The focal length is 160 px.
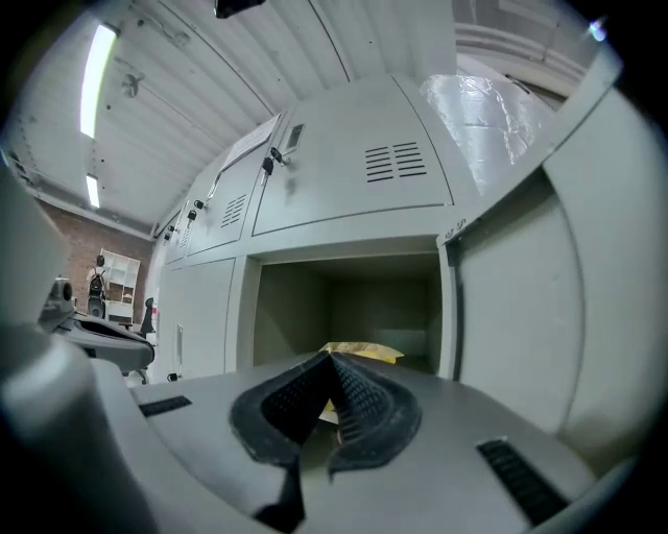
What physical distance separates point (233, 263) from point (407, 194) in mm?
254

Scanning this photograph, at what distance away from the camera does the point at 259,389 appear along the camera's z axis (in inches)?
2.00

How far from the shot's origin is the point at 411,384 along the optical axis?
2.18 inches

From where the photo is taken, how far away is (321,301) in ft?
1.579

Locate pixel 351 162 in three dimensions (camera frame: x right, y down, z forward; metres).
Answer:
(0.023, -0.140, 0.178)

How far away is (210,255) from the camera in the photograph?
263mm

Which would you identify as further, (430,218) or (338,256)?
(338,256)

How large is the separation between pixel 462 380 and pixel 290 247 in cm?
21.2

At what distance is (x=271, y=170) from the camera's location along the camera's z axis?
20.6cm

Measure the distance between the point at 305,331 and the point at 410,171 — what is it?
39.3 cm

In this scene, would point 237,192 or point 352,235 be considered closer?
point 352,235

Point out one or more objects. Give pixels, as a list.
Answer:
- packet [360,353]

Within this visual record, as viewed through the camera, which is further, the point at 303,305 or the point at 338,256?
the point at 303,305

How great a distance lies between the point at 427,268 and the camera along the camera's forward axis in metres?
0.324

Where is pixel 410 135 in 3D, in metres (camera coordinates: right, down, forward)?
(0.100, -0.176, 0.154)

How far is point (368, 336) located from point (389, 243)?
42.7 cm

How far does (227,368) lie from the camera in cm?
18.6

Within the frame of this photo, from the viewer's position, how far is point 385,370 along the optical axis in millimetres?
69
